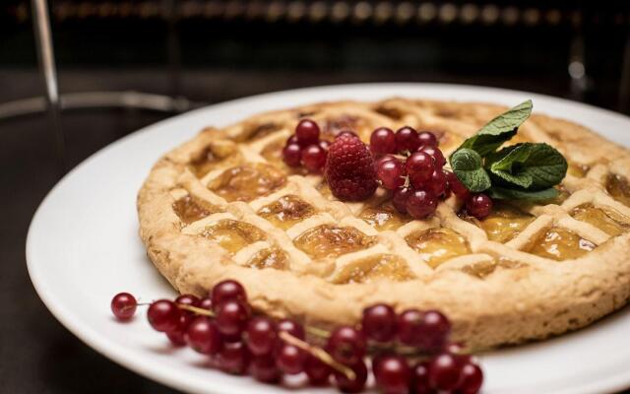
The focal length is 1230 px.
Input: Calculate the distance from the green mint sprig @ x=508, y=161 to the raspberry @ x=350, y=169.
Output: Roughly 5.3 cm.
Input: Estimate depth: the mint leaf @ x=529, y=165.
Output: Roughly 42.5 cm.
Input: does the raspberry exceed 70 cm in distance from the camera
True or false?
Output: False.
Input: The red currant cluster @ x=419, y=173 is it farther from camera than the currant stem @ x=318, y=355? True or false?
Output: True.
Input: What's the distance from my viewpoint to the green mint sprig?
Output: Roughly 41.9 cm.
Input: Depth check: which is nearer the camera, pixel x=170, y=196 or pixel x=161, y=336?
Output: Pixel x=161, y=336.
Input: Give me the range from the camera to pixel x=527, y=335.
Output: Roughly 37.0 cm.
